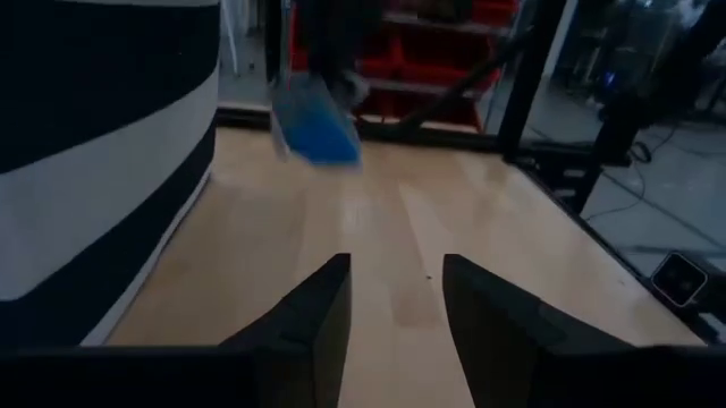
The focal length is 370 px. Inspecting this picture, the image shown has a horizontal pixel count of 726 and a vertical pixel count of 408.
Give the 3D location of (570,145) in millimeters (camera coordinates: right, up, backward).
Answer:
(445, 135, -794)

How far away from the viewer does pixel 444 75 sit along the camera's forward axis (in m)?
1.963

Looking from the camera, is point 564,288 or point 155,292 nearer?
point 155,292

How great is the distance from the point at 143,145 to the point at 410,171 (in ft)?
1.393

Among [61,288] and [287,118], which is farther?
[287,118]

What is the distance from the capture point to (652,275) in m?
0.393

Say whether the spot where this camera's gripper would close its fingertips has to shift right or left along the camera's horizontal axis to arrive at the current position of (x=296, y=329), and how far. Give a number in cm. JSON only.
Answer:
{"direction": "left", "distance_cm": 2.2}

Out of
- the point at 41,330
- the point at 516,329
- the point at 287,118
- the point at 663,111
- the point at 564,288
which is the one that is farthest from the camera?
the point at 663,111

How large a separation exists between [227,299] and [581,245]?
42.0 cm

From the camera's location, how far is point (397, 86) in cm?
198.0

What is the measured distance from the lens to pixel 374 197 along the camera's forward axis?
0.502 metres

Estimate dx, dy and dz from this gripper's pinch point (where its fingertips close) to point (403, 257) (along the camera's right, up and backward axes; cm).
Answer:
(2.9, -3.4, -27.7)

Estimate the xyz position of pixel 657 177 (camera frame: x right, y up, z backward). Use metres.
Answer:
(2.568, 0.267, -3.198)

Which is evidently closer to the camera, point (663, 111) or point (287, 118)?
point (287, 118)

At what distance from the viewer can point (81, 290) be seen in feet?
0.695

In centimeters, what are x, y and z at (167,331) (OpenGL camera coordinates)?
(-14.6, -9.1, -26.8)

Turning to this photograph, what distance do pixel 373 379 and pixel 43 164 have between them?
0.224m

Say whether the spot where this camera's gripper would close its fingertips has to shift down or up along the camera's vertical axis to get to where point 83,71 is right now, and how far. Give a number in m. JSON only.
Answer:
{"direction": "up", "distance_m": 0.081}

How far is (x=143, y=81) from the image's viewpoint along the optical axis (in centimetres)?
21.3

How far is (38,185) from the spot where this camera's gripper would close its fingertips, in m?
0.167

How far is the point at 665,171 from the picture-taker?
3357 mm

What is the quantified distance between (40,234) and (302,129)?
0.499 ft

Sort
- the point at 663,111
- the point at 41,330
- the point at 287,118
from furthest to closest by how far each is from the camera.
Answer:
the point at 663,111
the point at 287,118
the point at 41,330

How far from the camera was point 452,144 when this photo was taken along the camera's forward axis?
73.4 cm

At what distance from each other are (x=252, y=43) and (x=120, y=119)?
16.429 feet

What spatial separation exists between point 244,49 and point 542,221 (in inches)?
194.72

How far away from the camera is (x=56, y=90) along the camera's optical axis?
0.156m
